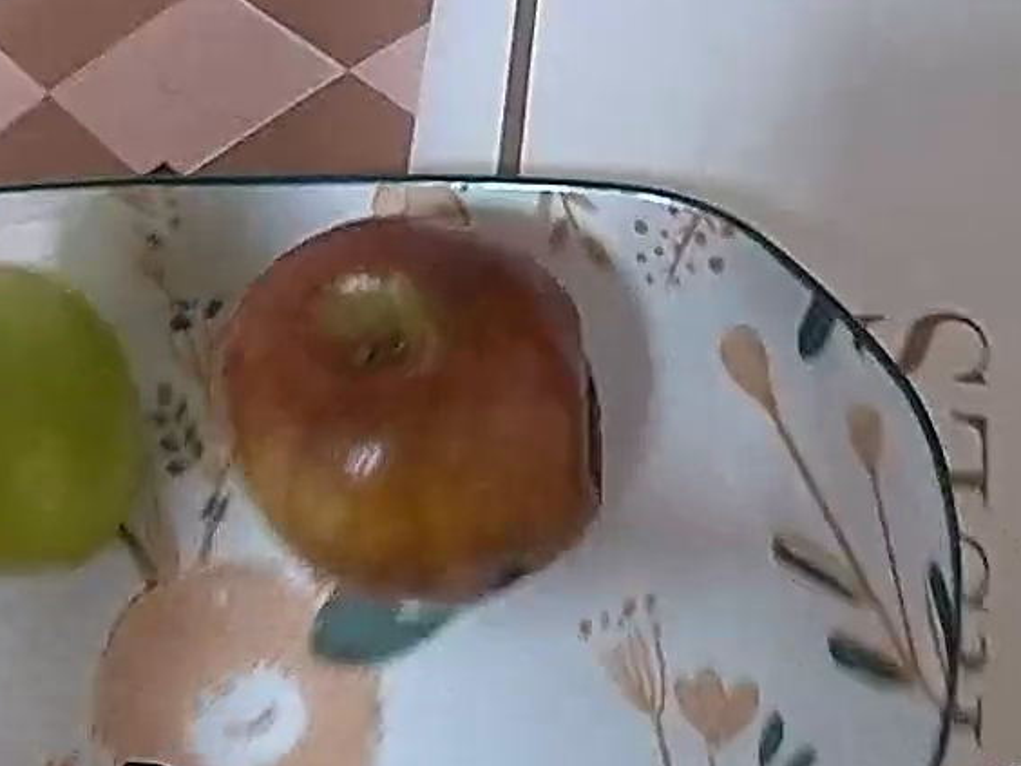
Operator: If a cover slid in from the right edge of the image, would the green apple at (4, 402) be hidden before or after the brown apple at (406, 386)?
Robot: after
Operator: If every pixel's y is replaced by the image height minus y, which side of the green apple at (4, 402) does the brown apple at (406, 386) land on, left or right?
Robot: right
